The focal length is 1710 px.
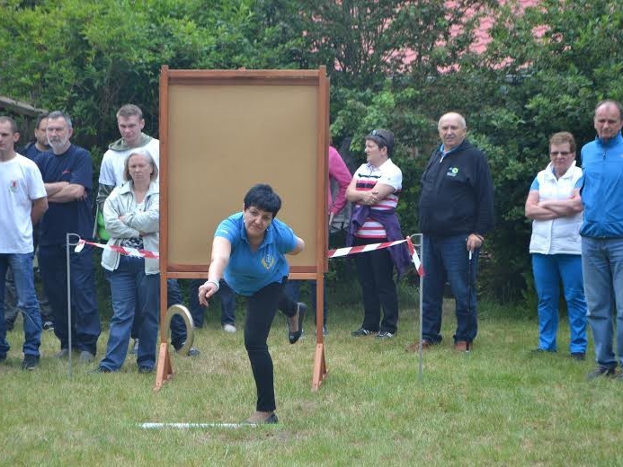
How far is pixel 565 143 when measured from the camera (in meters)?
15.2

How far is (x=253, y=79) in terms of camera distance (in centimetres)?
1352

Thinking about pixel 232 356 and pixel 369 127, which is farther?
pixel 369 127

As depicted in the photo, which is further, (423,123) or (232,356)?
(423,123)

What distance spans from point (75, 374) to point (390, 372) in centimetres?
261

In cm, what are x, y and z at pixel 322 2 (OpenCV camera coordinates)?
(13, -279, 2062)

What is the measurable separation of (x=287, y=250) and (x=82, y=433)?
71.6 inches

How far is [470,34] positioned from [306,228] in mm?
7353

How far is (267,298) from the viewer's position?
453 inches

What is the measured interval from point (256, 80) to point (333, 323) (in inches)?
231

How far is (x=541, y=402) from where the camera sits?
1210 centimetres

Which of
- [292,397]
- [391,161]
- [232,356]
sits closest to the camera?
[292,397]

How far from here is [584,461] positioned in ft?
32.2

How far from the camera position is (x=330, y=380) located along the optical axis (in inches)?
541

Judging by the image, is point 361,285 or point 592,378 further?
point 361,285

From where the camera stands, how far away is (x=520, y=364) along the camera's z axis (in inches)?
572

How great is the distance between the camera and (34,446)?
10.6 meters

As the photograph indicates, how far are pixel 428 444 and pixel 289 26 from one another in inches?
435

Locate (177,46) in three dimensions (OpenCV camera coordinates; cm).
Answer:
(-154, -215, 1967)

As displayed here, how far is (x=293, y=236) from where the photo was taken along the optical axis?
11518 millimetres

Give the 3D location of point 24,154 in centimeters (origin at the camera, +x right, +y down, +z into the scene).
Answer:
(-277, -76, 1656)

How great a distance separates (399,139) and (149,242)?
577 cm

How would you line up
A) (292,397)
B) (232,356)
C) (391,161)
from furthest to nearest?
1. (391,161)
2. (232,356)
3. (292,397)
